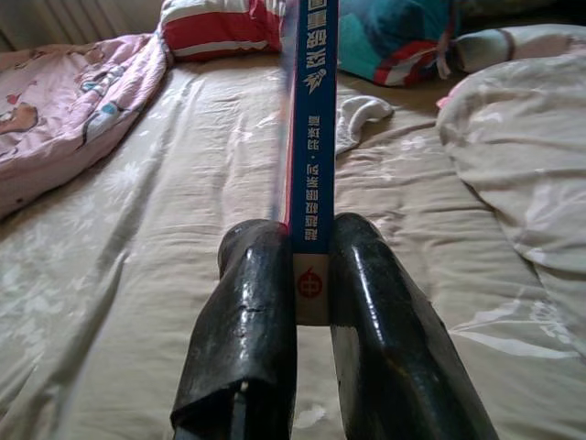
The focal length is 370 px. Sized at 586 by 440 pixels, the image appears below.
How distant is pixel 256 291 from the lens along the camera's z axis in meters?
0.063

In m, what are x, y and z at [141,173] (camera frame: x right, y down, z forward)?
(-0.297, -0.089, 0.733)

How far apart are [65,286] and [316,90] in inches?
23.42

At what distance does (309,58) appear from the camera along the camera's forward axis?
9.2 cm

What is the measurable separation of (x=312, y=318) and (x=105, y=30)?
1.769 metres

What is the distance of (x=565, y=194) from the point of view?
0.383m

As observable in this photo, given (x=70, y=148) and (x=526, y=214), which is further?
(x=70, y=148)

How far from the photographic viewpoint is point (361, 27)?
2.325ft

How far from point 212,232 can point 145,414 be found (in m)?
0.269

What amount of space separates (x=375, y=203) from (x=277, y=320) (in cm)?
52.0

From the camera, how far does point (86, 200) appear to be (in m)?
0.714

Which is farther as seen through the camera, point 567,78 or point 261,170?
point 261,170

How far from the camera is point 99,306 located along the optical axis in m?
0.513

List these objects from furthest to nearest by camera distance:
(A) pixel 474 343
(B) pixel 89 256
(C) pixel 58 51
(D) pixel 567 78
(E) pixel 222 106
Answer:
1. (C) pixel 58 51
2. (E) pixel 222 106
3. (B) pixel 89 256
4. (D) pixel 567 78
5. (A) pixel 474 343

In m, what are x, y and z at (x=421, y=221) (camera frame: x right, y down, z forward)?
(0.187, 0.005, 0.515)

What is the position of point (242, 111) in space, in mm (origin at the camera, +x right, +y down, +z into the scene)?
(-109, -245, 841)

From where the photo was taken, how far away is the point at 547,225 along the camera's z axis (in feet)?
1.243

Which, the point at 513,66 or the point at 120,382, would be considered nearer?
the point at 120,382

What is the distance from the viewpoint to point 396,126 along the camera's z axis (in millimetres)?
693

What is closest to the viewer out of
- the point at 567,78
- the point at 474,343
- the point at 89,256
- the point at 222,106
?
the point at 474,343

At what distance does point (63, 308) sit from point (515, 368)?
566mm

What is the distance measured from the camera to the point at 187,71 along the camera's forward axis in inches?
41.92

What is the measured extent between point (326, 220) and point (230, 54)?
3.605 ft
